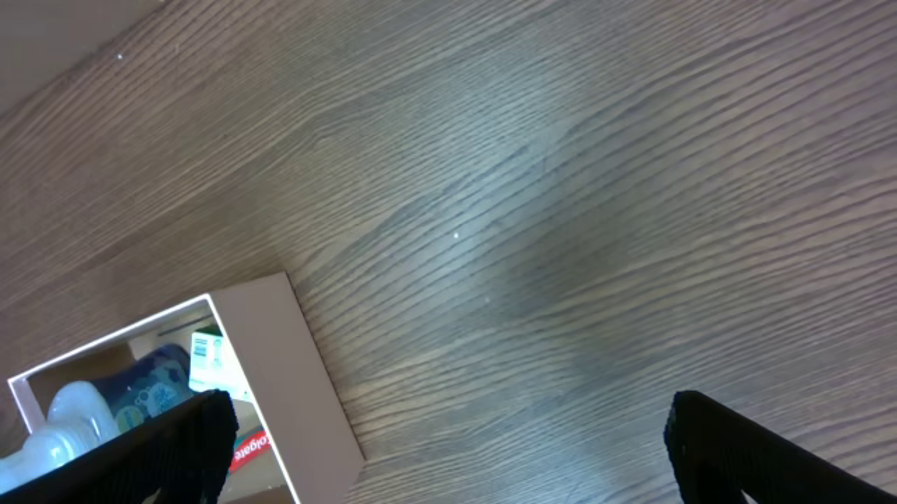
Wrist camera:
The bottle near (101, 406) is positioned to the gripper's left.
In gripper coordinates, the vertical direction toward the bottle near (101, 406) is down.
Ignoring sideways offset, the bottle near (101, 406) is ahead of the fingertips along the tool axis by 17.9 centimeters.
